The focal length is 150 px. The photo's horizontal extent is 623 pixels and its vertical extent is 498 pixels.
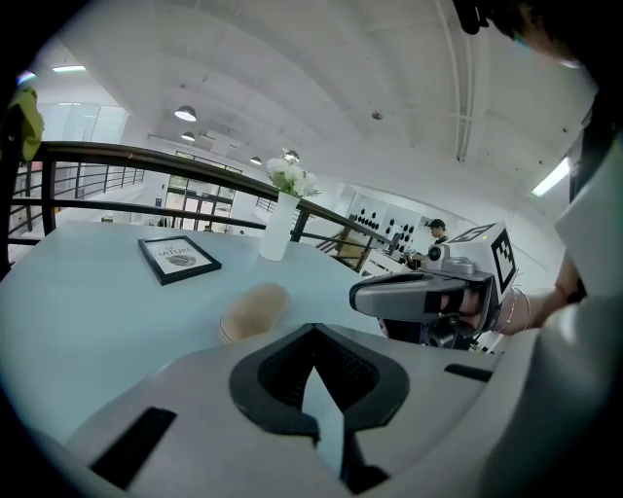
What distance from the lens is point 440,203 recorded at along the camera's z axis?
2496 mm

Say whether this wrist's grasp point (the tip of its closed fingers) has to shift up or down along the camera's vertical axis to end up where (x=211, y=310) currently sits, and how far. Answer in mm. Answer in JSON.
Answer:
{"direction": "down", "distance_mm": 57}

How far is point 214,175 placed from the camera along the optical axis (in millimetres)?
530

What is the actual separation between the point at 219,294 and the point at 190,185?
249.81 inches

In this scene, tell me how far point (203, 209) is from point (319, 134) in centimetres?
480.3

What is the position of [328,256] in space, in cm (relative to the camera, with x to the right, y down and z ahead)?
(10.5, 4.2, 87.9)

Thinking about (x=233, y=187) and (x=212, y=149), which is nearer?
(x=233, y=187)

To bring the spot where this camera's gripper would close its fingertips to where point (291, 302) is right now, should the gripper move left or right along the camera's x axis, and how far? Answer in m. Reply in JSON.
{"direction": "left", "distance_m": 0.055}

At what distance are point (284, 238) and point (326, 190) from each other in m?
4.67

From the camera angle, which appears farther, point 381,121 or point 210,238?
point 381,121

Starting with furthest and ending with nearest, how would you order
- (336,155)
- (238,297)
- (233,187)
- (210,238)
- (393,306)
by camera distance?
(336,155), (233,187), (210,238), (238,297), (393,306)

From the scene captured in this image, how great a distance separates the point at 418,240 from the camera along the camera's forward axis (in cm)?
392.0

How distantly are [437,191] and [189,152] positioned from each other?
7620 mm

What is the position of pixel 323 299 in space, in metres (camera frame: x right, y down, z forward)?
(0.036, 0.144, 0.411)

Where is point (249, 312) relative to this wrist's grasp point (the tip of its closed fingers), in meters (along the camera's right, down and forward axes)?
(-0.101, 0.043, 0.094)

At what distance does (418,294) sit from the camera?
10.0 centimetres

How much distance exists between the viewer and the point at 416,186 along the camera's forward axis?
282.1cm

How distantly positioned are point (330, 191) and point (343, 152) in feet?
4.28

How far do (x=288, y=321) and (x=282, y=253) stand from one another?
0.30 m

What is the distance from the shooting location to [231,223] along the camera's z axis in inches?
27.72

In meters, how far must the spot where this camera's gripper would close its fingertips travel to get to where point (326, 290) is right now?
0.37

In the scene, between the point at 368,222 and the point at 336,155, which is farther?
the point at 368,222

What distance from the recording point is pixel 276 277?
1.391 ft

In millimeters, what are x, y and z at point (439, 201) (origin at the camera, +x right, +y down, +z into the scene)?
(2789, -1037, 2511)

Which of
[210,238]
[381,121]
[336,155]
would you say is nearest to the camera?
[210,238]

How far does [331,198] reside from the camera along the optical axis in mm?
4743

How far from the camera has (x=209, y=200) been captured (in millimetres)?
4782
